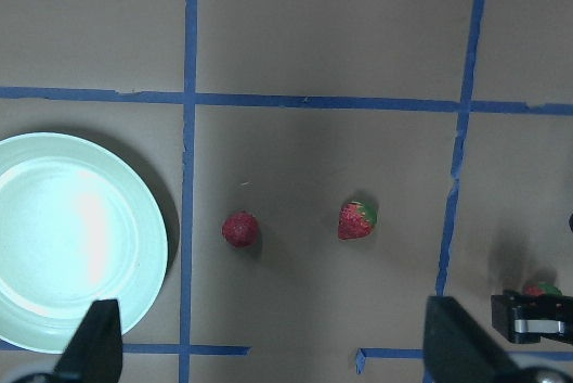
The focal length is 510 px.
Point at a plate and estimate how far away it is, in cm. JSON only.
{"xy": [51, 228], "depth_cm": 45.0}
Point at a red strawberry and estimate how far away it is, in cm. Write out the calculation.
Position in the image: (357, 217)
Endpoints: (339, 220), (376, 220)
Apparent size = 376 − 339 = 37 px
Actual size ≈ 3.1 cm
Depth = focal length × actual size / apparent size = 510 × 3.1 / 37 = 42.7 cm
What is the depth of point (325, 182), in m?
0.450
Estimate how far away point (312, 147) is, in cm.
44.3
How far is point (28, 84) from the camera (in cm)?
42.8
